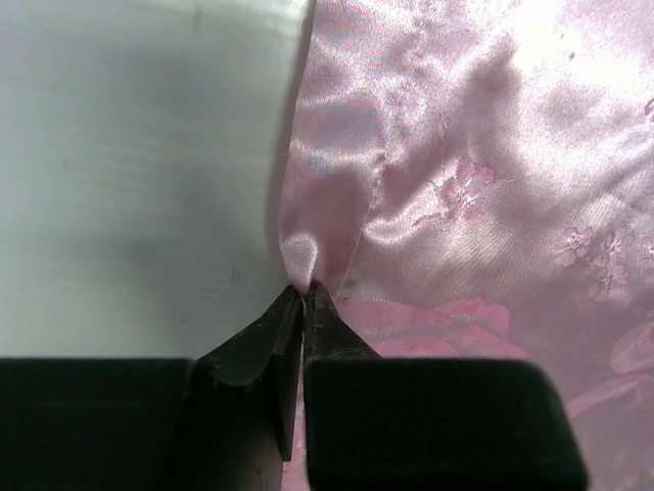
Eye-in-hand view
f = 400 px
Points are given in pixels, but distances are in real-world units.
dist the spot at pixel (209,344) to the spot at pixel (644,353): 21.5 centimeters.
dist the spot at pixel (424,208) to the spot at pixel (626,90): 8.1 centimeters.
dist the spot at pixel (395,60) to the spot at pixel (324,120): 2.7 centimeters.
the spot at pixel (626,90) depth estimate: 13.9 centimeters.
